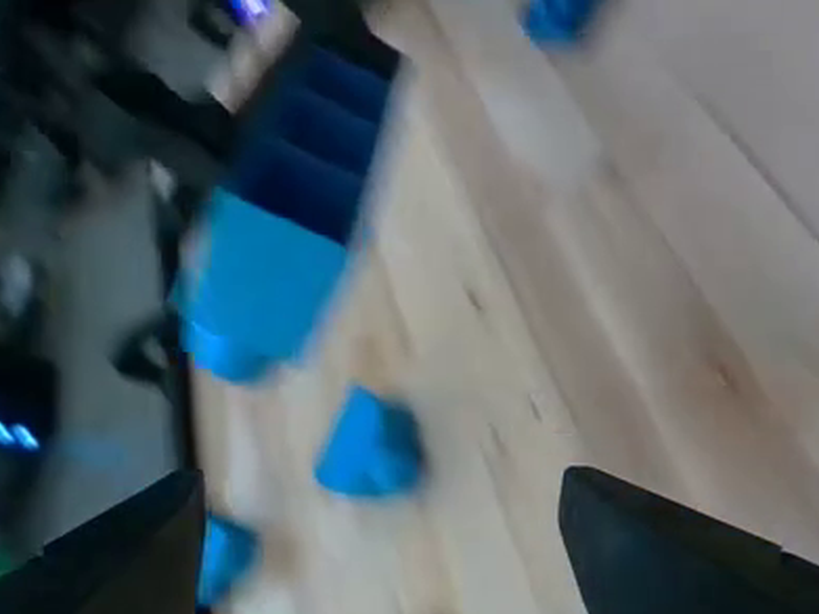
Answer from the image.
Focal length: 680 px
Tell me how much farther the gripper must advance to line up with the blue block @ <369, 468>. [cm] about 25.4 centimetres
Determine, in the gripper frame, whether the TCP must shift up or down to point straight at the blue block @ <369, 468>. down
